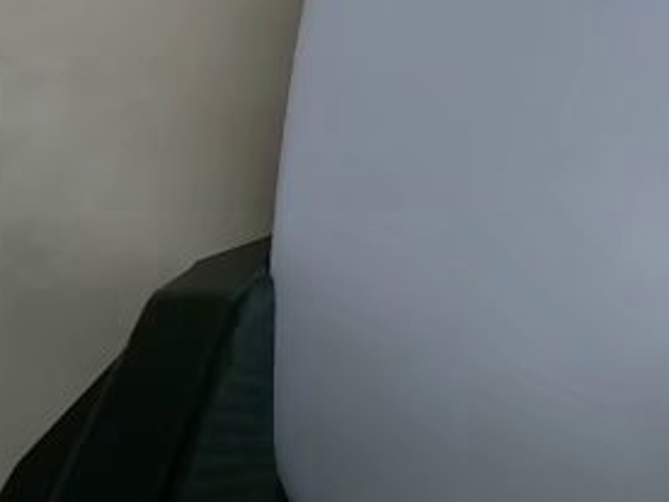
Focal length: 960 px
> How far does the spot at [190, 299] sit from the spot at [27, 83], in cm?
roughly 4.8 cm
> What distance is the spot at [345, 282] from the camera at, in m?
roughly 0.083 m
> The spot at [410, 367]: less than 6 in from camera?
yes
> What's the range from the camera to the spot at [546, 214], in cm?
roughly 8.1 cm
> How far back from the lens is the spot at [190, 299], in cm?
roughly 8.0 cm
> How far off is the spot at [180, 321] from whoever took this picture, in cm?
roughly 7.7 cm
